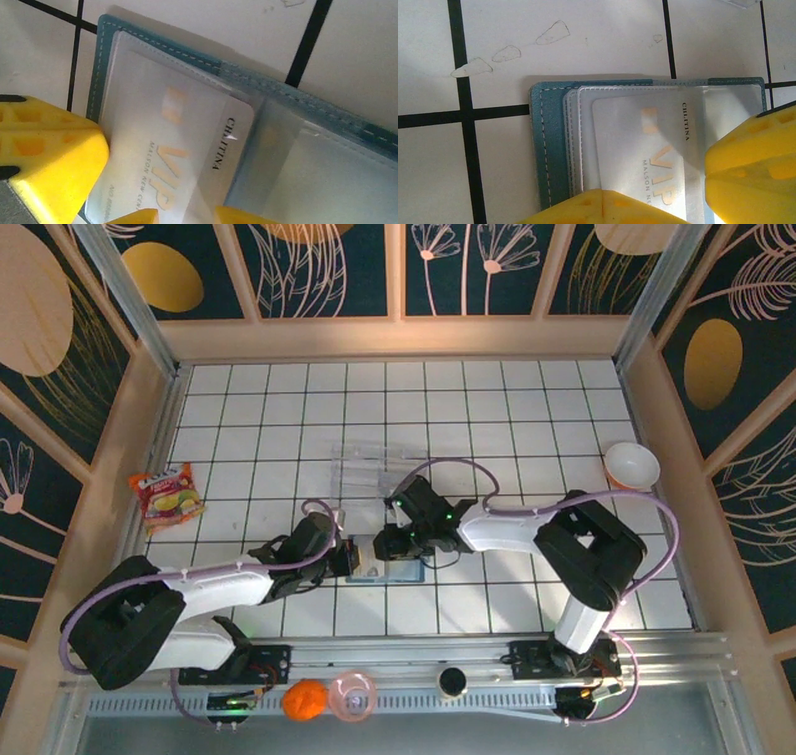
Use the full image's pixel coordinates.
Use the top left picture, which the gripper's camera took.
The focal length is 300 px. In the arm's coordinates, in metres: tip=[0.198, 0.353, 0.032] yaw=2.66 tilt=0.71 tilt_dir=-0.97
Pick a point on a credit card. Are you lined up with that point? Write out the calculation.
Credit card: at (163, 154)
Going straight down, the gripper lands at: (203, 210)
Error right in the picture ~ -0.016 m
Error up in the picture ~ 0.018 m
Picture right, in the arm's axes = (cos(yaw), sin(yaw)) = (cos(2.66), sin(2.66)) = (-0.886, 0.463)
Picture up, in the arm's axes = (-sin(yaw), cos(yaw)) = (-0.463, -0.886)
Move = error right * picture right + error up * picture up = -0.016 * (-0.886, 0.463) + 0.018 * (-0.463, -0.886) = (0.006, -0.023) m
Target = tip + move = (0.198, 0.353) + (0.006, -0.023) = (0.204, 0.330) m
Length of the move = sqrt(0.006**2 + (-0.023)**2) = 0.024 m
Lined up (within 0.02 m)? 0.024 >= 0.02, so no
